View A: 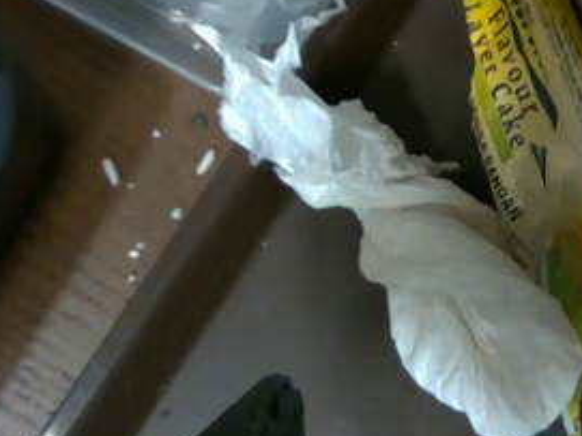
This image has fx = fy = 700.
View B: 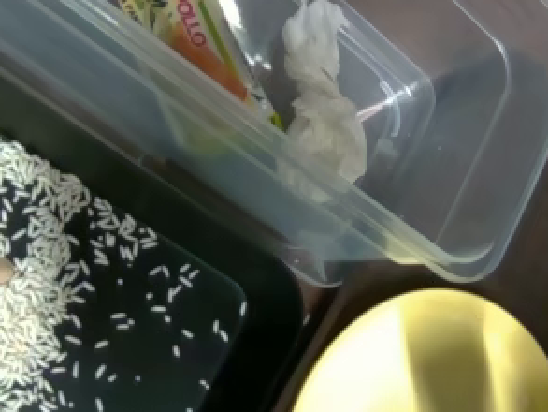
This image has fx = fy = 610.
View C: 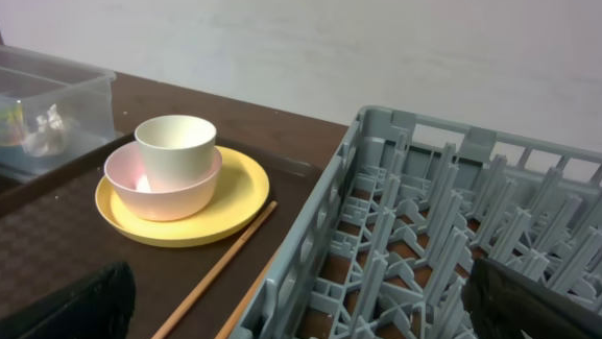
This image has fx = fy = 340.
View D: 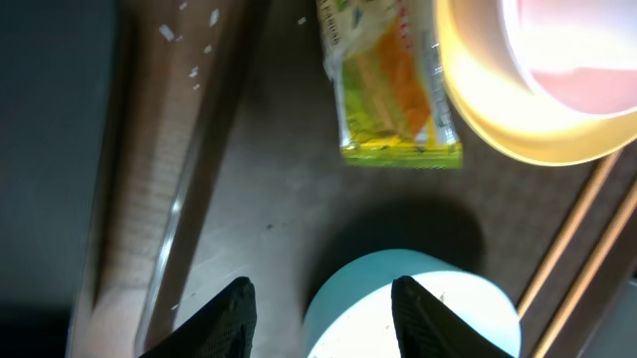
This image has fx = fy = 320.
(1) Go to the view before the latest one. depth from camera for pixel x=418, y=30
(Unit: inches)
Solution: 20.5 in
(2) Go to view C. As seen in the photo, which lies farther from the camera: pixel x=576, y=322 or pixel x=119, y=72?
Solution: pixel x=119, y=72
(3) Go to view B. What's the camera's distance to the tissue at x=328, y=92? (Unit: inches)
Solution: 11.8 in
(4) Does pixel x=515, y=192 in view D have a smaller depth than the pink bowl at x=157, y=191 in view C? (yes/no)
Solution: yes
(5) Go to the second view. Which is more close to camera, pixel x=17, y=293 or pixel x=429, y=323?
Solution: pixel x=17, y=293
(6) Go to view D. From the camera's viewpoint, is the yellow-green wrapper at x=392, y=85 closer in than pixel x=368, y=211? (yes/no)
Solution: yes
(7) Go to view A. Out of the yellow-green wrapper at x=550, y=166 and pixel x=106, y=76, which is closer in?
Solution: the yellow-green wrapper at x=550, y=166
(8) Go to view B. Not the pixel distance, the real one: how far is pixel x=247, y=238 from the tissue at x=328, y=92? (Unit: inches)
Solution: 3.2 in
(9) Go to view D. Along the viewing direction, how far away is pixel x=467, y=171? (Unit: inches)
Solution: 7.4 in
